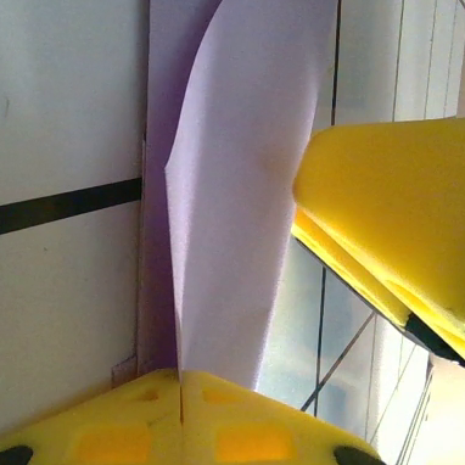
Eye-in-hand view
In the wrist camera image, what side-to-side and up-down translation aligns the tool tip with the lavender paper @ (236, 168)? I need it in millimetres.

13 right; 36 up

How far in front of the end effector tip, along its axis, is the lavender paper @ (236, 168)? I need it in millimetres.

29

